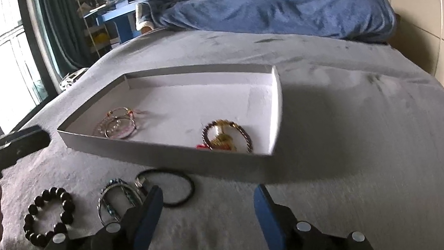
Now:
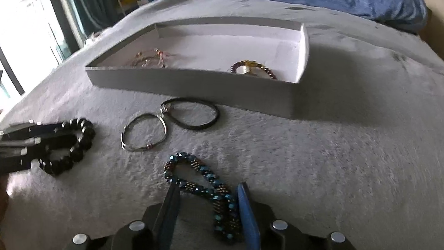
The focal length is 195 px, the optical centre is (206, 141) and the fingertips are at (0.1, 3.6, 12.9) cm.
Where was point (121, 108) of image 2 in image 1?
[97, 178]
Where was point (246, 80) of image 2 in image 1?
[219, 155]
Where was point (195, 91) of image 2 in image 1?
[168, 163]
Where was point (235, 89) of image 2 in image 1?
[208, 162]
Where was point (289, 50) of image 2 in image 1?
[261, 97]
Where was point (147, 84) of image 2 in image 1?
[120, 153]
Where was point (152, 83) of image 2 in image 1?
[125, 153]
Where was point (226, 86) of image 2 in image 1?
[199, 160]
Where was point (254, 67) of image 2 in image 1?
[226, 126]
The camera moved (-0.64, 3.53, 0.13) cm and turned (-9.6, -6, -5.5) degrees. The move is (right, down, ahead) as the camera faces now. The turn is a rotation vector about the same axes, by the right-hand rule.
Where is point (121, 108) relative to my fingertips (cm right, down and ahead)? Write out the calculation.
In image 1: (97, 178)
Lens distortion: too large to triangulate
Depth by eye ≈ 20.7 cm
Right of the camera ≈ -9.8 cm
Down from the camera ≈ -3.9 cm
Offset = (right, down, depth) - fingertips = (-9.8, -3.9, 20.7) - (0.1, 3.6, 12.9) = (-9.9, -7.5, 7.8) cm
Would the fingertips close on that exact spot? no
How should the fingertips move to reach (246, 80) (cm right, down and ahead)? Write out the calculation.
In image 1: (219, 155)
Lens distortion: too large to triangulate
Depth by eye ≈ 14.6 cm
Right of the camera ≈ 3.2 cm
Down from the camera ≈ -4.9 cm
Offset = (right, down, depth) - fingertips = (3.2, -4.9, 14.6) - (0.1, 3.6, 12.9) = (3.1, -8.5, 1.7) cm
Would the fingertips close on that exact spot? no
